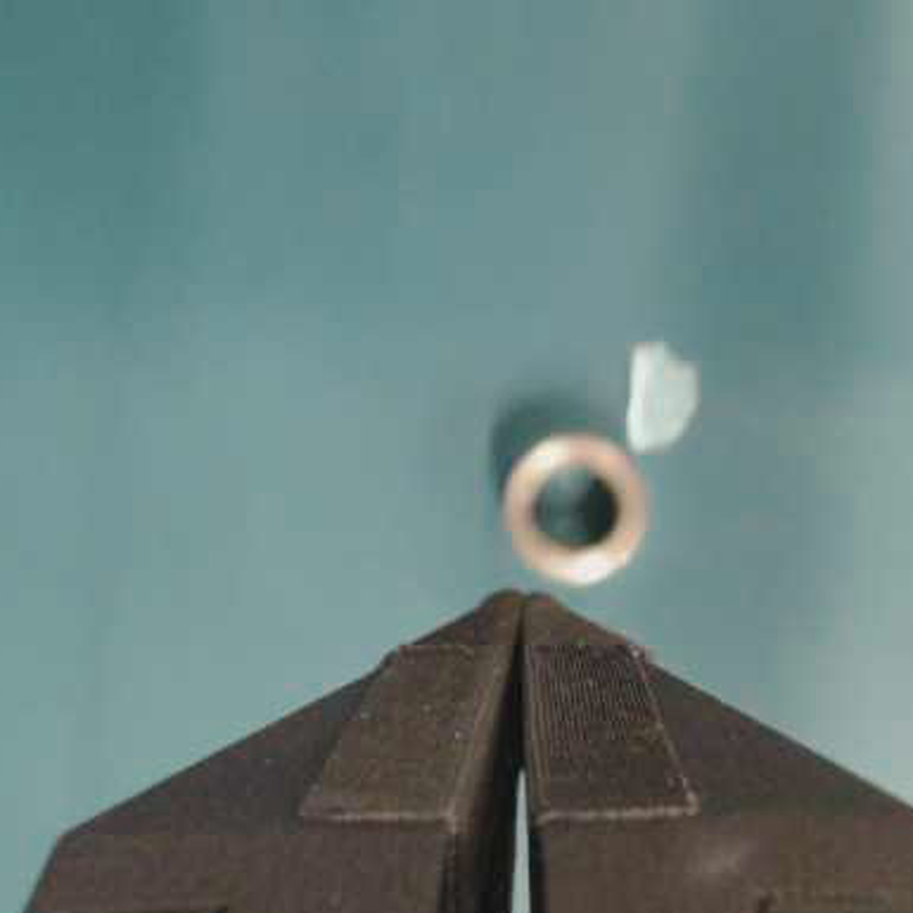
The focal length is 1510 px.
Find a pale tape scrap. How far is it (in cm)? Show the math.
Location: (660, 397)
Edge pixels: (664, 342), (664, 447)
Apparent size = 447 - 342 = 105 px
Actual size ≈ 1.8 cm
Distance = focal length × actual size / apparent size = 1510 × 1.8 / 105 = 25.9 cm
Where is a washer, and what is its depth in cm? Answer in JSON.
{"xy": [577, 503], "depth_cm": 26.4}
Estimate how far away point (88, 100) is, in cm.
25.4
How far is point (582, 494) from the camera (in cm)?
26.3
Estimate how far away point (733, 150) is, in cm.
25.8
